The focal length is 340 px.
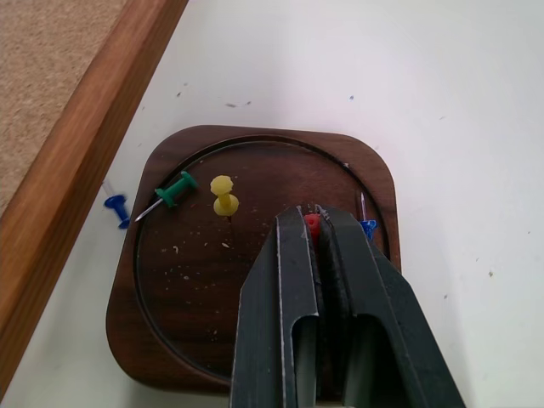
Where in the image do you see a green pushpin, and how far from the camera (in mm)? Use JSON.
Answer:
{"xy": [172, 191], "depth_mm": 120}

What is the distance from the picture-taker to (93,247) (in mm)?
119

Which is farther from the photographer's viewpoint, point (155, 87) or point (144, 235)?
point (155, 87)

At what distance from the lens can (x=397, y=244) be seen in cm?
11.7

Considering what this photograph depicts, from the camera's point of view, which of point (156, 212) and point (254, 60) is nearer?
point (156, 212)

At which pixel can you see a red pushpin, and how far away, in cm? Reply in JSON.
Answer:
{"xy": [314, 224], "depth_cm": 8.7}

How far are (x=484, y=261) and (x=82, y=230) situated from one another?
0.483 feet

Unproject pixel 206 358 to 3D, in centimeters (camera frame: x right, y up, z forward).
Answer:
(-1.8, -4.7, 10.1)

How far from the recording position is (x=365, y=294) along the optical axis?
0.201ft

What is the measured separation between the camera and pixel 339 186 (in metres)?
0.12

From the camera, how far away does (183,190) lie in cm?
12.3

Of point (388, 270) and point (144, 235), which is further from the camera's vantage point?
point (144, 235)

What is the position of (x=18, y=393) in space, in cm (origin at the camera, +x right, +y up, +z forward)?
(-7.3, -5.6, 9.8)

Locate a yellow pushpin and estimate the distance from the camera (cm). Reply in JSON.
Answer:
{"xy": [223, 195], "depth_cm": 9.2}

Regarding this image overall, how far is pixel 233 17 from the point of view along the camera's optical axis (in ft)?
0.57

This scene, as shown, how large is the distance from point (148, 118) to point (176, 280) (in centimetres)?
7.4

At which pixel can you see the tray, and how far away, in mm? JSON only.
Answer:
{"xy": [171, 341], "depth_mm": 103}

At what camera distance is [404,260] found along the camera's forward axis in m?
0.12

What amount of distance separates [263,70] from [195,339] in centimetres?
12.3

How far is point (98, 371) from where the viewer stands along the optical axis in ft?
0.34
